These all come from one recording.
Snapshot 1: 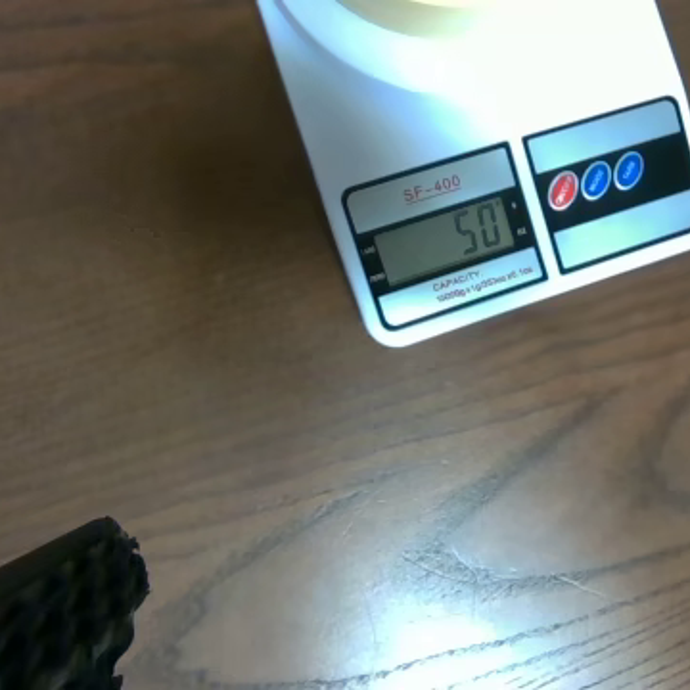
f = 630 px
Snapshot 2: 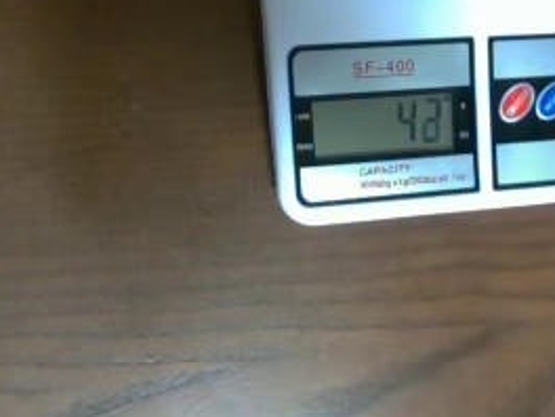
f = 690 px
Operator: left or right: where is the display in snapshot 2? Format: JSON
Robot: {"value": "right"}
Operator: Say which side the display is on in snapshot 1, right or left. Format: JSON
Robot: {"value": "right"}
